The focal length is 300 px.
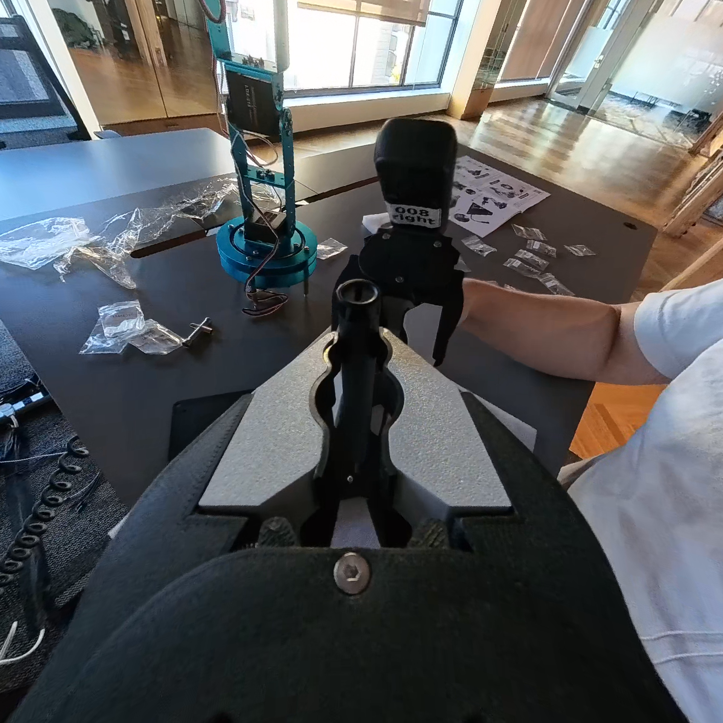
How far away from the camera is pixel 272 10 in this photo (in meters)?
0.224

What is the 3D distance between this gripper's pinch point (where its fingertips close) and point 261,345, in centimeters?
24.7

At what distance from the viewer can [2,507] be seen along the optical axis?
3.491 feet

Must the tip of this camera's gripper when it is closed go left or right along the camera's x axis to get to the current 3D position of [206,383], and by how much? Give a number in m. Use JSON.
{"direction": "left", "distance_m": 0.165}

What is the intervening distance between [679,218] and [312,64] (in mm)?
4670

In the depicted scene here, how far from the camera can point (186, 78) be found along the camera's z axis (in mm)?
2290

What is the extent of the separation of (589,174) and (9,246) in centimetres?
593.3

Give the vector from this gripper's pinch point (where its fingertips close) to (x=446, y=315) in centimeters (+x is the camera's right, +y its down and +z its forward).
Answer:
(6.1, -1.9, 6.4)

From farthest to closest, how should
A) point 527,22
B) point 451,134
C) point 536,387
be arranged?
1. point 527,22
2. point 536,387
3. point 451,134

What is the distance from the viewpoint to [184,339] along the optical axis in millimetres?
356

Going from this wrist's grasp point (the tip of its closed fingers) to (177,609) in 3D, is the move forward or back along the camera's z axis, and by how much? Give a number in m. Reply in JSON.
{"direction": "back", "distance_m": 0.107}

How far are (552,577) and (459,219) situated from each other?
72.4 cm

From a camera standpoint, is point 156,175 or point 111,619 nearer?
point 111,619

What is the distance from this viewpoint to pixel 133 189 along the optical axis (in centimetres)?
125.3

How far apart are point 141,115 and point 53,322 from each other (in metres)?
2.872

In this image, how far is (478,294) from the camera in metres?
0.334

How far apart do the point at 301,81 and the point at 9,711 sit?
5052mm

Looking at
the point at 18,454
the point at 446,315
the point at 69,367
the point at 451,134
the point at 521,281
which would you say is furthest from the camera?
the point at 18,454

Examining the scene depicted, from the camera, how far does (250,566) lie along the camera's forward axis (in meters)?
0.051

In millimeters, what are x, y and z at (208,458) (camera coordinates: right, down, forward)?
(-38, 24, 74)

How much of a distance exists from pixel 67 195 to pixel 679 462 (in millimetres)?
1800

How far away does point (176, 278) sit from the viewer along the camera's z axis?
1.366 ft

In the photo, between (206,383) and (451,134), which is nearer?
(451,134)

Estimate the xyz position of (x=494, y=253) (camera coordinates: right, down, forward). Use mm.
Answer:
(263, -212, 597)

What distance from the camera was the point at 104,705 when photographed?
3.8cm

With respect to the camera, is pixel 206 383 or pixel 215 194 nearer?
pixel 206 383

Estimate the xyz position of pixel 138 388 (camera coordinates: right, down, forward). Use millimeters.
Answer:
(-227, 27, 310)
